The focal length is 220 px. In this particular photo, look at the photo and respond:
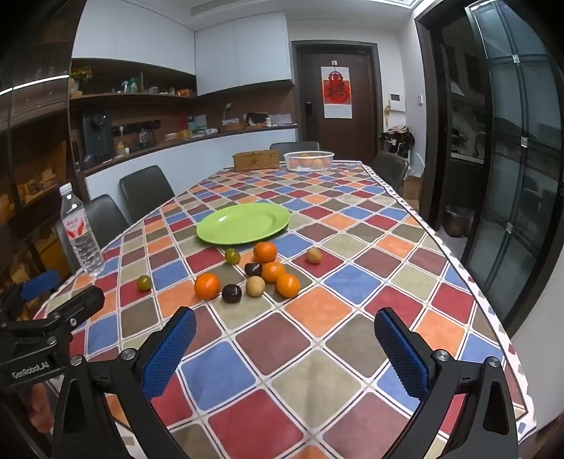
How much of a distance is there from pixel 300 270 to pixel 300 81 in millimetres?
2474

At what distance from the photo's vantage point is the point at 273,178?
0.934m

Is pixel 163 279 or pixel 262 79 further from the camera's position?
pixel 262 79

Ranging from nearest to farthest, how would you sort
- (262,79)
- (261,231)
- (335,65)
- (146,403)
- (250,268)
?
(146,403) < (250,268) < (261,231) < (262,79) < (335,65)

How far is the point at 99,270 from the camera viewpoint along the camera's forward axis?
36.9 cm

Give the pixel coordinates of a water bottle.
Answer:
[80,234]

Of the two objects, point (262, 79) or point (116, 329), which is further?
point (262, 79)

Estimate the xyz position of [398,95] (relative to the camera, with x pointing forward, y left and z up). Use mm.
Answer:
(1786, -1278, 1661)

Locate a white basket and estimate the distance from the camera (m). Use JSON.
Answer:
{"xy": [308, 161], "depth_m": 0.983}

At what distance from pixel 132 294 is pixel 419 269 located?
505mm

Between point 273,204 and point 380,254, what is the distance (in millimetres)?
307

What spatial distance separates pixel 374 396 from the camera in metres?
0.160

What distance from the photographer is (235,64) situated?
1613 mm

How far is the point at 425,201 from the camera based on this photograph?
1782mm

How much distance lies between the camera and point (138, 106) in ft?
4.385

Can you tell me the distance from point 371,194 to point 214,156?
6.372 feet

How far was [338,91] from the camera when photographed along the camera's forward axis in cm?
204.3

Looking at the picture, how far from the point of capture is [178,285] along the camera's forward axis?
33.2 centimetres

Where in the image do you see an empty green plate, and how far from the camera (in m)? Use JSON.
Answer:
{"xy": [243, 223], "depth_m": 0.514}

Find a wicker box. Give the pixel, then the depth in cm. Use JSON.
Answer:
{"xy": [256, 160], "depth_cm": 113.4}

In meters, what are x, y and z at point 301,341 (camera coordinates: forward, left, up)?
(0.232, -0.019, -0.113)
